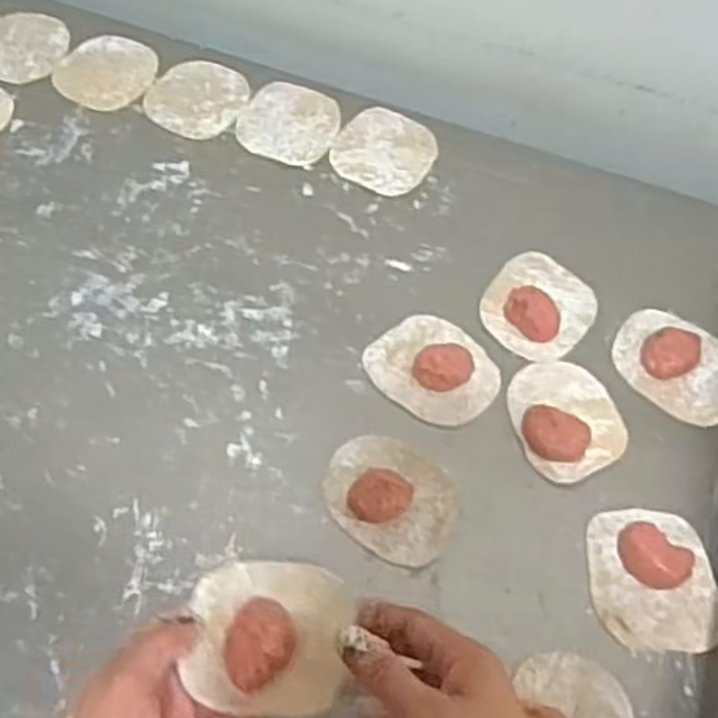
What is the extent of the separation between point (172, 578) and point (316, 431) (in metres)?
0.126

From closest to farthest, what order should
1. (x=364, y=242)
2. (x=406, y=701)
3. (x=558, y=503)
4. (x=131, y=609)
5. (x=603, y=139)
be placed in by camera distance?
(x=406, y=701) → (x=131, y=609) → (x=558, y=503) → (x=364, y=242) → (x=603, y=139)

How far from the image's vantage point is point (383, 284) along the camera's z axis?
651 millimetres

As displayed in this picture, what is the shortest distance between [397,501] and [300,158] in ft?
0.958

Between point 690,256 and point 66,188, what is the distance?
47.0 cm

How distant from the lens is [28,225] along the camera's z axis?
65.0 centimetres

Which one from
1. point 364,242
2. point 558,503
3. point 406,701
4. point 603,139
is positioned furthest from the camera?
point 603,139

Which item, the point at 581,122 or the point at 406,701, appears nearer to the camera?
the point at 406,701

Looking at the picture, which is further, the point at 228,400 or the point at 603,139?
the point at 603,139

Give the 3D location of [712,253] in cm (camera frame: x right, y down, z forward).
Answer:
(26.4, -7.9, 69.0)

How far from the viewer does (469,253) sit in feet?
2.187

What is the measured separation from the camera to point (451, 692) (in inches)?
16.09

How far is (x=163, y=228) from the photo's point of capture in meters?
0.659

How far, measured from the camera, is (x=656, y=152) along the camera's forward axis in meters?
0.730

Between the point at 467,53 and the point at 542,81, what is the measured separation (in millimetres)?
63

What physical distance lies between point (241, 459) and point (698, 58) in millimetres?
443

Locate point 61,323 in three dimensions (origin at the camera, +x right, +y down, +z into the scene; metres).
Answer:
(-0.202, -0.024, 0.613)

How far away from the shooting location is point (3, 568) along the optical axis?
0.531m

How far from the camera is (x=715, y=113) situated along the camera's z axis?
2.288ft

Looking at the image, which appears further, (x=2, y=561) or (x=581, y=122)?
(x=581, y=122)

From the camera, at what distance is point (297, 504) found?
1.852ft

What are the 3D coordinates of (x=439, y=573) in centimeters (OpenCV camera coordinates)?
(4.7, 12.7, 55.1)

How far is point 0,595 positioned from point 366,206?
1.193 ft
